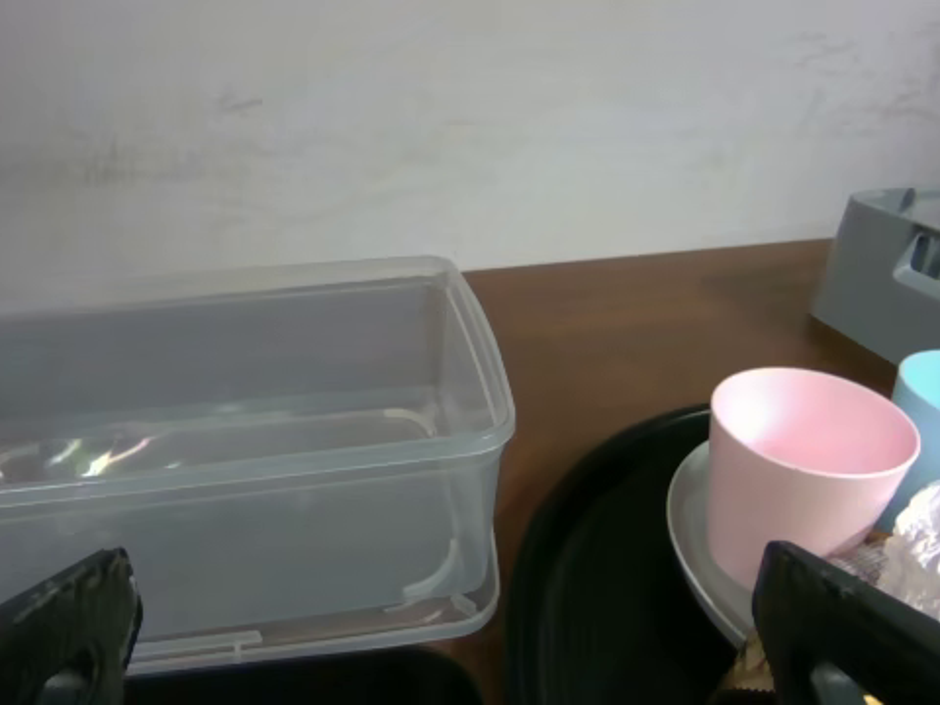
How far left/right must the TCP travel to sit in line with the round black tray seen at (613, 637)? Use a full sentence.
Seen from the wrist camera, the round black tray seen at (613, 637) is offset from the fingertips by 0.071 meters to the right.

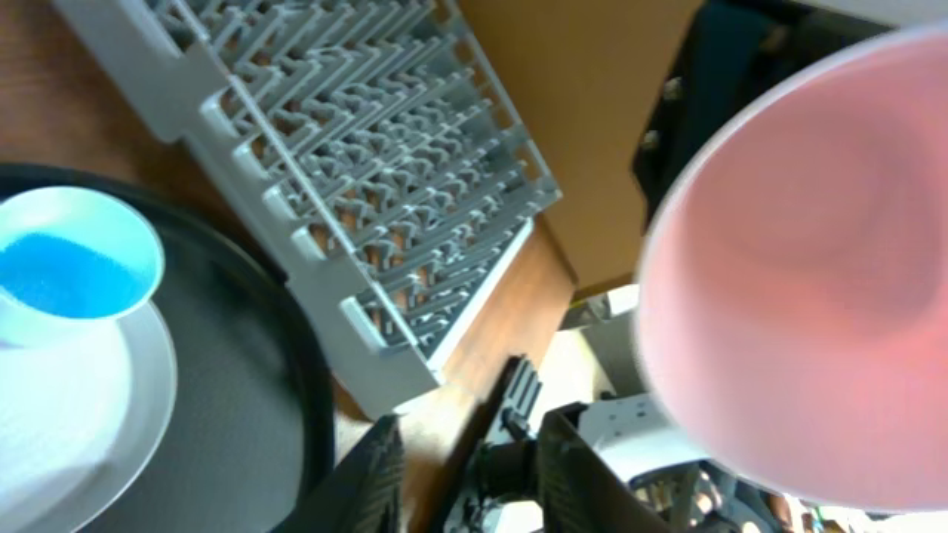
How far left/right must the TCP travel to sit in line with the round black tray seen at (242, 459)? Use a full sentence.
Seen from the wrist camera, the round black tray is offset from the fingertips by 0.177 meters to the left.

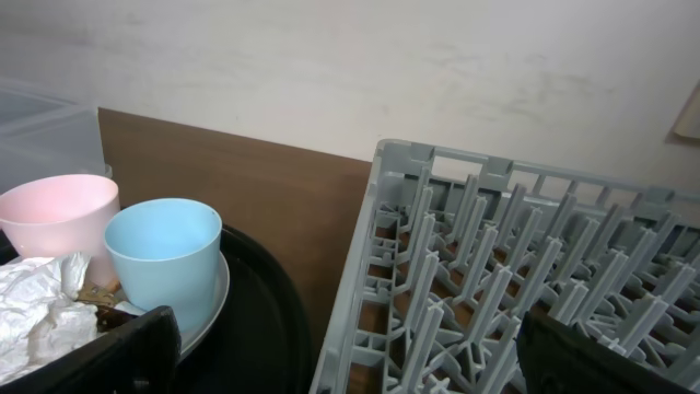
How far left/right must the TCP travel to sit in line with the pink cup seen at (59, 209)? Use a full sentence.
Seen from the wrist camera, the pink cup seen at (59, 209) is offset from the fingertips by 0.241 meters to the left.

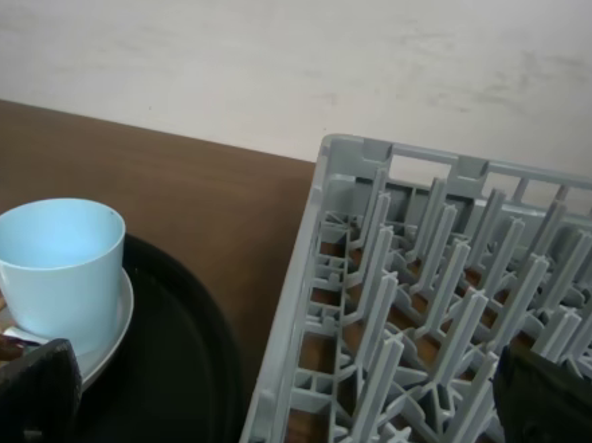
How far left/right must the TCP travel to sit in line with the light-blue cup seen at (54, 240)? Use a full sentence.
Seen from the wrist camera, the light-blue cup is offset from the fingertips by 0.157 meters to the left.

